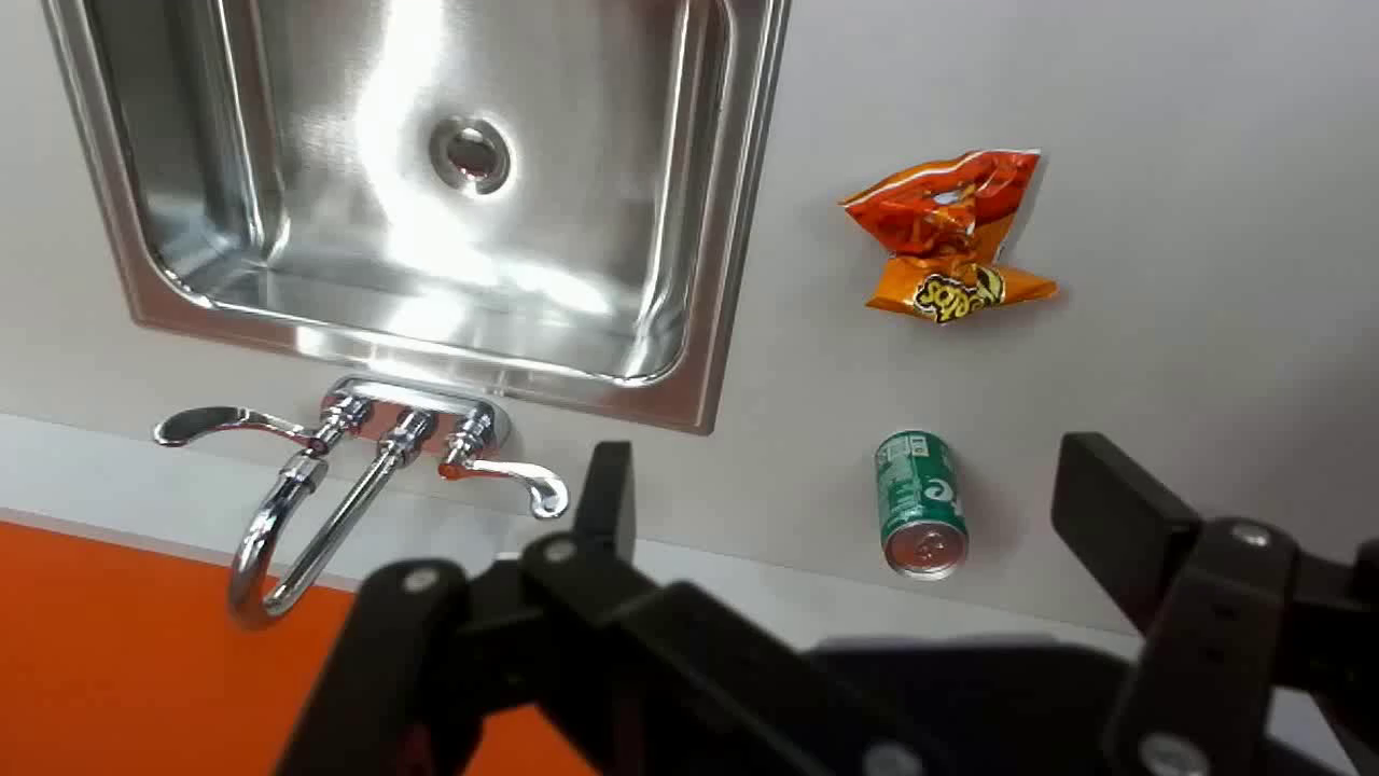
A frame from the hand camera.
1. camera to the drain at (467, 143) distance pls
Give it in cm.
63.6 centimetres
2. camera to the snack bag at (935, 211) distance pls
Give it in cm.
45.4 centimetres
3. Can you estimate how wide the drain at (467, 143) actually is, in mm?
66 millimetres
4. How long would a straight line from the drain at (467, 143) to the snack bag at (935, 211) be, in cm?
38.3 centimetres
